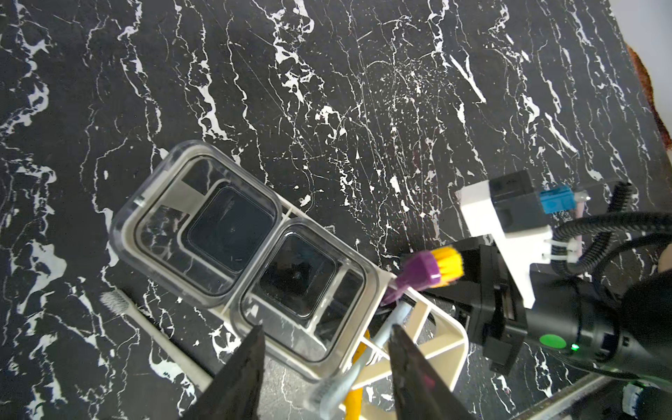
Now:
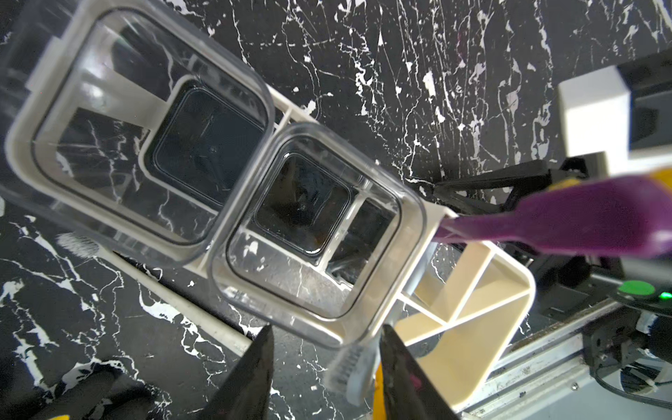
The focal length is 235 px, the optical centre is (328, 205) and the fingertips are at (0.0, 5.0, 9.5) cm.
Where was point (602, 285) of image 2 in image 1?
[516, 335]
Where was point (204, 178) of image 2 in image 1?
[222, 250]
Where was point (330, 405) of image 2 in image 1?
out of view
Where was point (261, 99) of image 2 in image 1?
[273, 201]
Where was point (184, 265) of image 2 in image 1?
[210, 309]
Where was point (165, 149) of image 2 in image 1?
[197, 228]
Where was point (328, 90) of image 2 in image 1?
[320, 187]
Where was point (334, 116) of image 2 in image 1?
[324, 206]
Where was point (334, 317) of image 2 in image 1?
[315, 361]
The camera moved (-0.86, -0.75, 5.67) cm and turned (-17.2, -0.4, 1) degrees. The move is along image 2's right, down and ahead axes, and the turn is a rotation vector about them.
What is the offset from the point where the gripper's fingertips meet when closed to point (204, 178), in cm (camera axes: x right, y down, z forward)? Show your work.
Match in image 1: (222, 250)
Lens distortion: small
Without the rotation = (222, 250) rotated by (17.2, 0.4, -1) degrees = (225, 181)
Disparity in x = 225 - 204 = 21 px
Pixels from centre = 225 - 328 = -103 px
Depth = (focal length × move right - pixels from centre × move ahead) / disparity = (235 × (-0.86) - (-103) × 5.67) / 21 = (-202.1 - (-584.01)) / 21 = 381.91 / 21 = 18.2 cm
Right of the camera ≈ -9.6 cm
Down from the camera ≈ -1.9 cm
From the fingertips = (right, down, depth) - fingertips = (-9.6, -1.9, 18.2) - (0.0, 5.0, 9.5) = (-9.6, -6.9, 8.7) cm
Between the fingers? no
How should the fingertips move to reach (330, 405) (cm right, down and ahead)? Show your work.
Match in image 1: out of view, so can't triangulate
Estimated depth ≈ 23.9 cm
Right of the camera ≈ 0.2 cm
Down from the camera ≈ 19.1 cm
From the fingertips = (right, down, depth) - fingertips = (0.2, 19.1, 23.9) - (0.0, 5.0, 9.5) = (0.2, 14.1, 14.4) cm
Between the fingers? no
